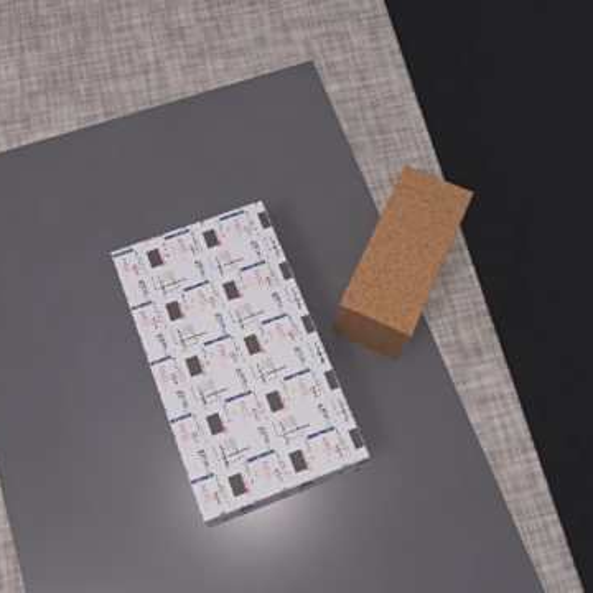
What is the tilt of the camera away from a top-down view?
20°
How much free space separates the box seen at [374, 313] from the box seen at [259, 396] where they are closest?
2.4 cm
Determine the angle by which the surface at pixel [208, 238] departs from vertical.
90°
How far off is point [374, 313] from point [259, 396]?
11.5 cm
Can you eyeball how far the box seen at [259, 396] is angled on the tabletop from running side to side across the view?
68°
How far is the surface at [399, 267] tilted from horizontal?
0°
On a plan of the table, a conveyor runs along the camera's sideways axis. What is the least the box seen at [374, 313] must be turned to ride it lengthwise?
65°
